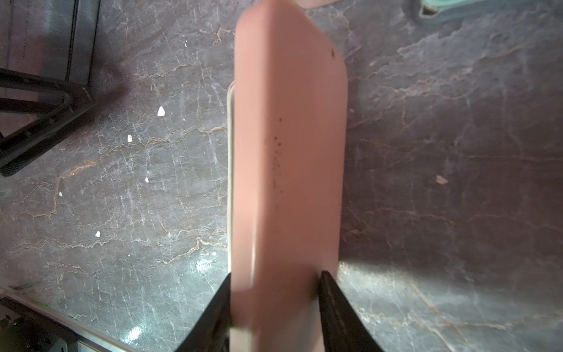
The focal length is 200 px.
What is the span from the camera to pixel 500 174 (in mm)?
104

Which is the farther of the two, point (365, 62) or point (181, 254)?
point (181, 254)

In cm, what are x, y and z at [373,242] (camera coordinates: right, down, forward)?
(6.2, 4.2, 12.7)

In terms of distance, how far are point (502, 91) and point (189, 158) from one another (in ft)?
0.685

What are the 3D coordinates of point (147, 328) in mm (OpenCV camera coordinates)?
(-137, 152, 207)

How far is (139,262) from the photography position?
20.4 centimetres

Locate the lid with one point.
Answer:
(289, 137)

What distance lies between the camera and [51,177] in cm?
25.1

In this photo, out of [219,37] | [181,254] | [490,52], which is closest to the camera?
[490,52]

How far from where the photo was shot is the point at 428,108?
0.113 m

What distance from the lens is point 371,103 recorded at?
123 mm

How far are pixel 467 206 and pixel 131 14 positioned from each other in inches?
11.84

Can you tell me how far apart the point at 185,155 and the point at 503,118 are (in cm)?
21.3

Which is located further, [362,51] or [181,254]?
[181,254]

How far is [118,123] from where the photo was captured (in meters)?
0.202

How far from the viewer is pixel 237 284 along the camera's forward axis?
60 millimetres

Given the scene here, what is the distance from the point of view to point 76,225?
239 mm

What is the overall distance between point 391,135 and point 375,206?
0.042m
